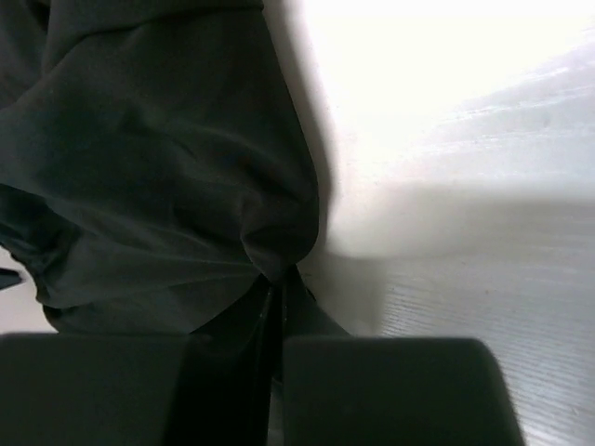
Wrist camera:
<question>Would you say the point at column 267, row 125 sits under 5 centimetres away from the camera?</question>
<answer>no</answer>
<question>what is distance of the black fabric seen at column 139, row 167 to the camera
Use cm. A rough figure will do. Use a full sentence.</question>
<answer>The black fabric seen at column 139, row 167 is at a depth of 14 centimetres.</answer>
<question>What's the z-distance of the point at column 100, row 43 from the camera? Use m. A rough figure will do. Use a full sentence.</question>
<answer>The z-distance from the camera to the point at column 100, row 43 is 0.12 metres.</answer>
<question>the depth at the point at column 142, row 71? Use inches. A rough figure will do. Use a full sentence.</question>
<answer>The point at column 142, row 71 sits 5 inches from the camera.</answer>
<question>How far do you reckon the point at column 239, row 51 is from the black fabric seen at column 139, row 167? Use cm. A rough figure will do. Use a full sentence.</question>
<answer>The real-world distance between the point at column 239, row 51 and the black fabric seen at column 139, row 167 is approximately 7 centimetres.</answer>
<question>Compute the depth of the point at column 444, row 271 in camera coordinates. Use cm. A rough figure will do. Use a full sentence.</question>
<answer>The point at column 444, row 271 sits 10 centimetres from the camera.</answer>
